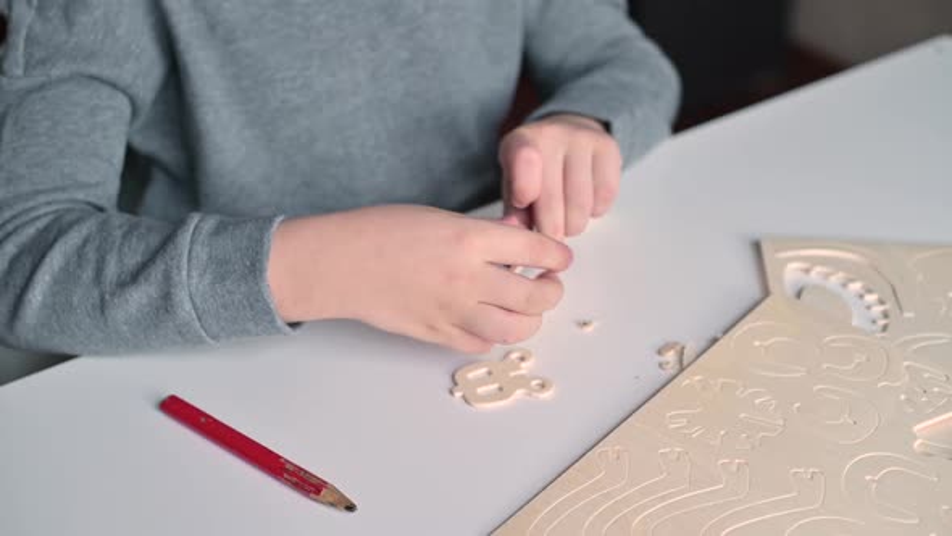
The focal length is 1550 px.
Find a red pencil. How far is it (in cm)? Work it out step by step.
Location: (255, 454)
Endpoints: (162, 401), (355, 510)
Span in the image = sqrt((355 - 162)^2 + (510 - 401)^2) = 222 px
Real span: about 10.0 cm
Distance from the camera = focal length * real span / span in the image = 1550 * 10.0 / 222 = 69.8 cm
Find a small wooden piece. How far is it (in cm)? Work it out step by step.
Location: (499, 380)
Endpoints: (450, 389), (547, 380)
Span in the image = sqrt((547 - 450)^2 + (389 - 380)^2) = 97 px
Real span: about 4.6 cm
Distance from the camera = focal length * real span / span in the image = 1550 * 4.6 / 97 = 73.5 cm
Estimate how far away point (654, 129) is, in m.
0.942
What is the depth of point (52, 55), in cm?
80.8
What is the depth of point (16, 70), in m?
0.805
